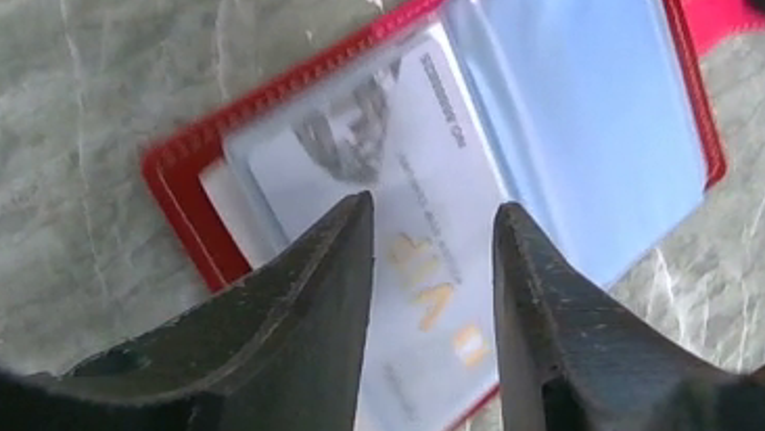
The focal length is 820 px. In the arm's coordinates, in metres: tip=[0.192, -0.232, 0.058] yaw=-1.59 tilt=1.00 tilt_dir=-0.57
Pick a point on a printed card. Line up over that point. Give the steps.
Printed card: pixel (320, 168)
Where the gripper would land: (312, 185)
Gap right in the image ≈ 0.002 m
Gap up in the image ≈ 0.003 m
Image right, in the arm's axes = (cos(yaw), sin(yaw)) = (cos(-1.59), sin(-1.59)) = (-0.019, -1.000)
Image up, in the arm's axes = (-sin(yaw), cos(yaw)) = (1.000, -0.019)
Move = gap right * image right + gap up * image up = 0.002 * (-0.019, -1.000) + 0.003 * (1.000, -0.019) = (0.003, -0.002) m
Target = tip + move = (0.192, -0.232) + (0.003, -0.002) = (0.195, -0.234) m
Length of the move = sqrt(0.003^2 + (-0.002)^2) = 0.004 m
Lined up to begin with (within 0.02 m)? 0.004 < 0.02, so yes
